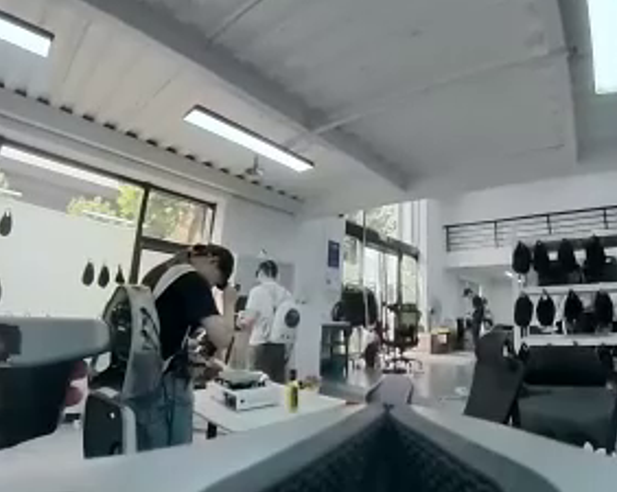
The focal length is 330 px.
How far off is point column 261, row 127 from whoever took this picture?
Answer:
Approx. 10.4 feet
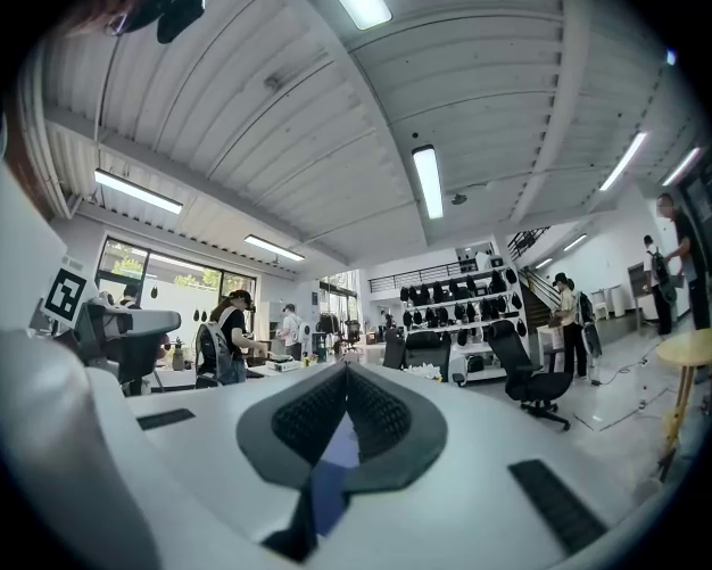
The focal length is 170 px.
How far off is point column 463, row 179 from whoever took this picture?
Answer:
Approx. 6.2 feet
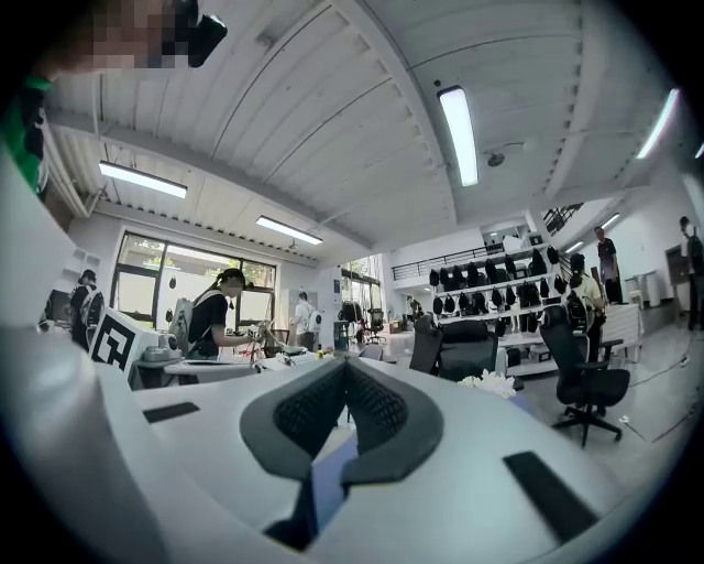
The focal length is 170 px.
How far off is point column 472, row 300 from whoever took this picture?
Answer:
Approx. 6.9 feet
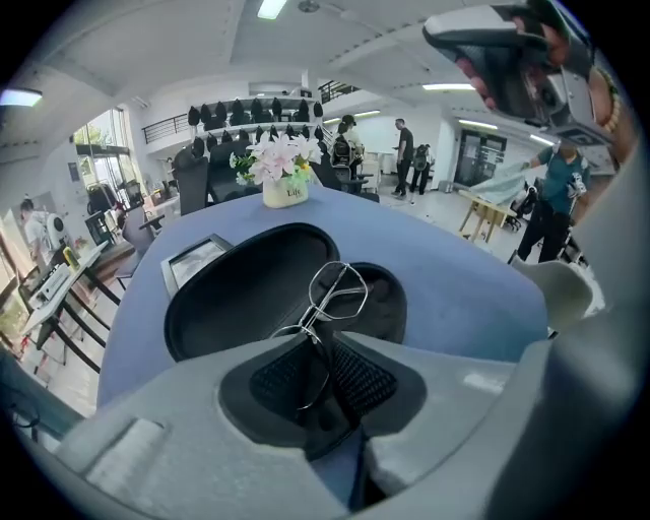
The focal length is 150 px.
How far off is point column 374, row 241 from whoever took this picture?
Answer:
Approx. 0.8 feet
